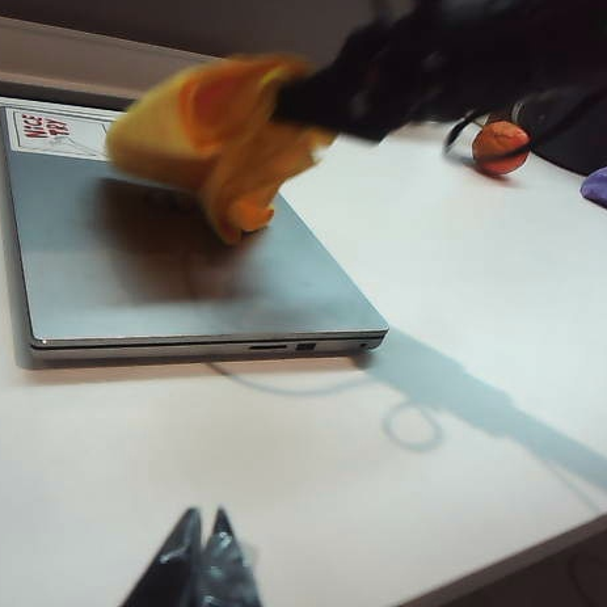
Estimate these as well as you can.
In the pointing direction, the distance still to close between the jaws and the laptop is 25.9 centimeters.
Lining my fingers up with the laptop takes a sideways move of 7.6 centimeters left.
